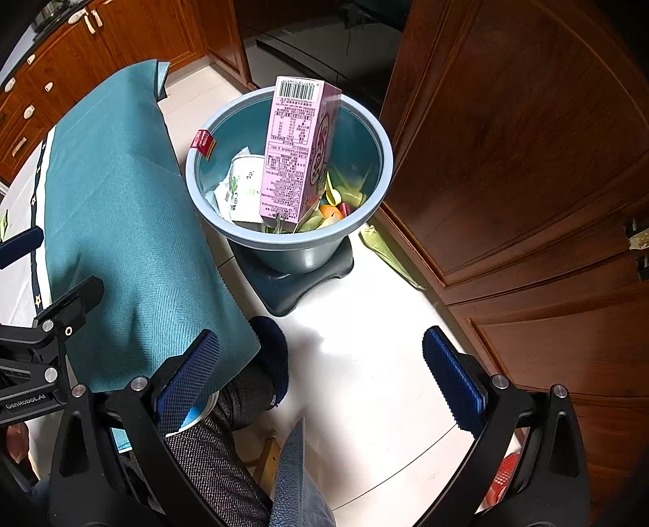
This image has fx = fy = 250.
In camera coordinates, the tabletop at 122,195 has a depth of 171 mm.
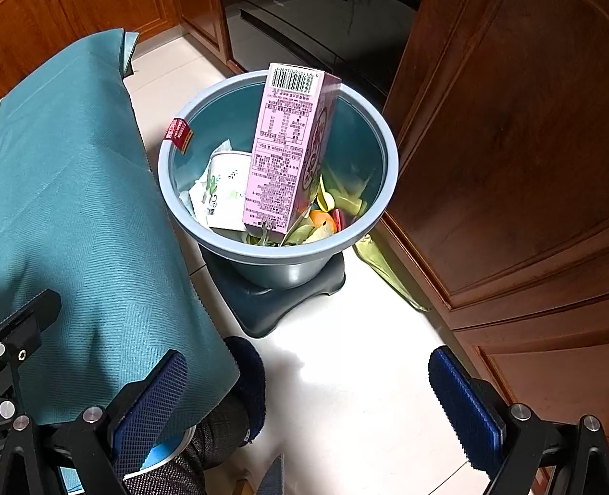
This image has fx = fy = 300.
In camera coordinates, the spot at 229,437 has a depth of 321 mm.
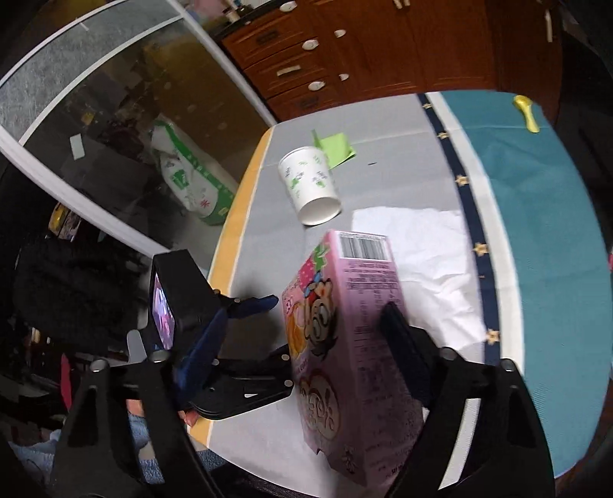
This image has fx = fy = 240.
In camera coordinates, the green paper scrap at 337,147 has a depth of 347 mm.
